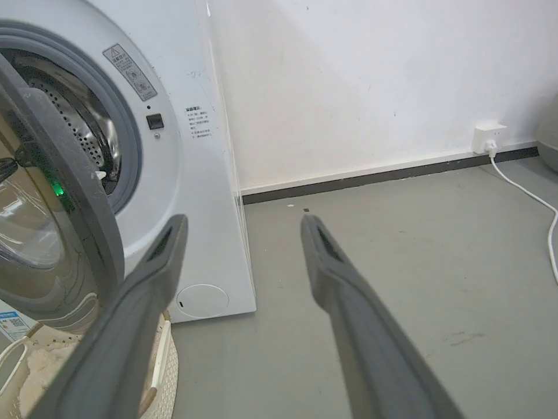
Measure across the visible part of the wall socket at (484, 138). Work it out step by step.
Real span ≈ 11.1 cm
Opposite edges: (472, 138), (504, 138)
Span in pixels = 504 − 472 = 32 px
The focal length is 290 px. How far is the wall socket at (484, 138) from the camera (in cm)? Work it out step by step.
Depth = focal length × real span ÷ span in pixels = 290 × 11.1 ÷ 32 = 100.6 cm
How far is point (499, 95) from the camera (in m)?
0.942
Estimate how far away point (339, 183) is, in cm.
108.5
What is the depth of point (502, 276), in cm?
65.7
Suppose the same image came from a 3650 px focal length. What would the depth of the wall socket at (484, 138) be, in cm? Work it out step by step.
Depth = focal length × real span ÷ span in pixels = 3650 × 11.1 ÷ 32 = 1266.1 cm
